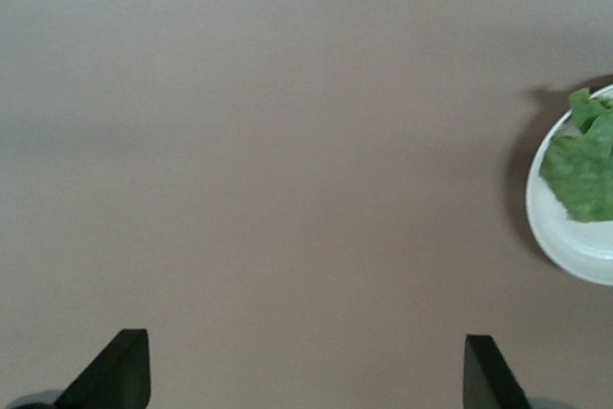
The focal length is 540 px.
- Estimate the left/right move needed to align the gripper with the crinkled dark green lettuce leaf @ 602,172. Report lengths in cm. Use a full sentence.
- For the fingers to line up with the crinkled dark green lettuce leaf @ 602,172, the hand should shift 24.3 centimeters to the right.
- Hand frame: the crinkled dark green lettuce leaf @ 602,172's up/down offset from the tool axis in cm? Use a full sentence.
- Looking through the wrist camera, the vertical separation between the gripper's forward line and the crinkled dark green lettuce leaf @ 602,172 is 2.2 centimeters up.
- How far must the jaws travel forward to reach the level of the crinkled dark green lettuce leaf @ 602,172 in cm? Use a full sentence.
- Depth-wise, along the approach, the crinkled dark green lettuce leaf @ 602,172 lies in front of the fingers by 31.5 centimeters.
